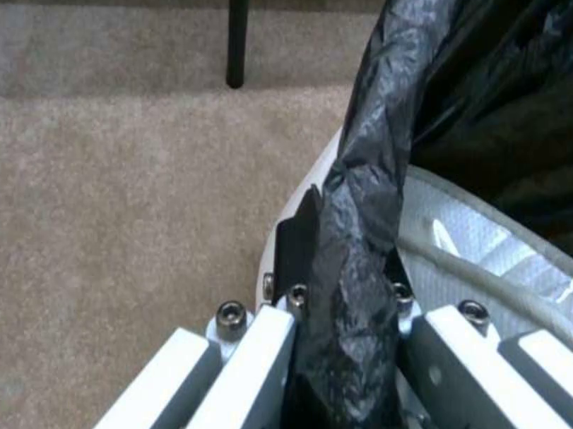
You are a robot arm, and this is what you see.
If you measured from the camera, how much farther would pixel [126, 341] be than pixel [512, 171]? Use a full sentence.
The distance from the camera to pixel [126, 341] minus the distance to pixel [512, 171] comes out to 175 millimetres.
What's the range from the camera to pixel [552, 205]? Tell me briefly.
The picture puts pixel [552, 205] at a depth of 189 millimetres.
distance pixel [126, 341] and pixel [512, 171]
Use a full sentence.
In the real scene, pixel [126, 341] and pixel [512, 171] are separated by 364 millimetres, point to point.
